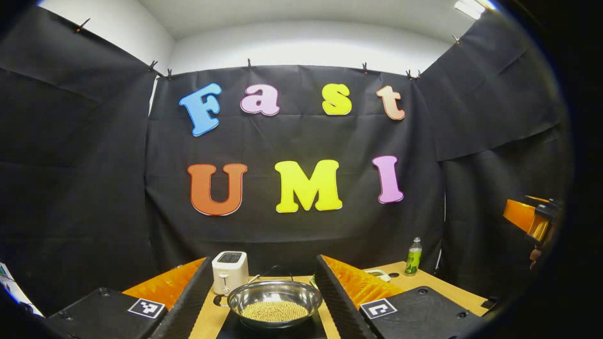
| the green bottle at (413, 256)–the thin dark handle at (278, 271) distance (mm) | 650 |
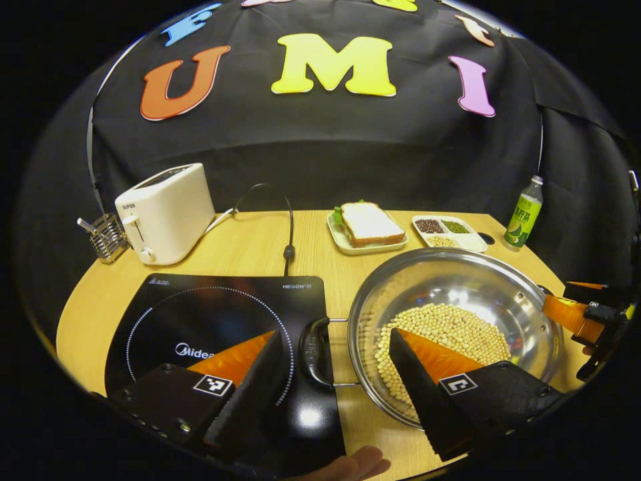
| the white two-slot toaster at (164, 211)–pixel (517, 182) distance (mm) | 969 |
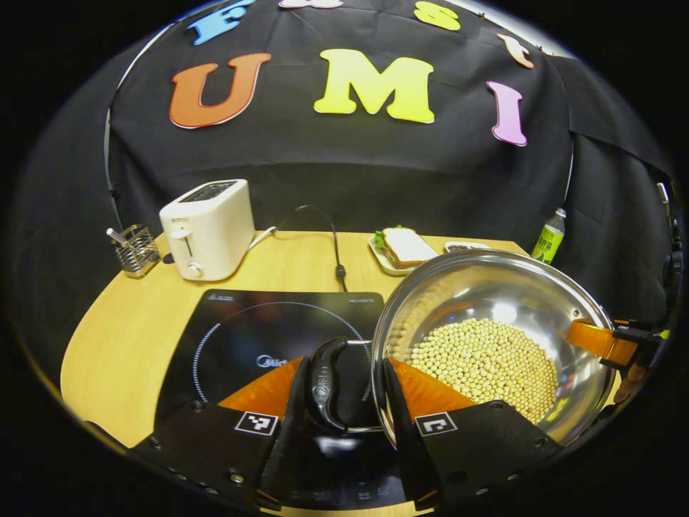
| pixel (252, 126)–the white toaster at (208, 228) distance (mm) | 386 |
